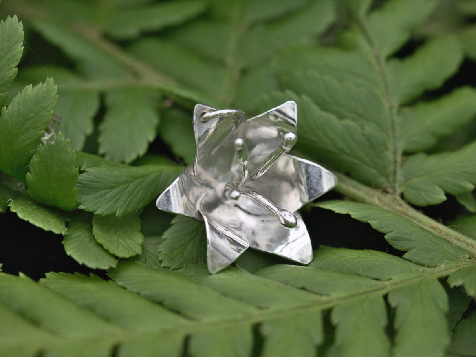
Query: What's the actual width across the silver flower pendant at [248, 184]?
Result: 26 millimeters
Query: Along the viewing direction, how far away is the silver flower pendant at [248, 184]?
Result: 113 millimeters
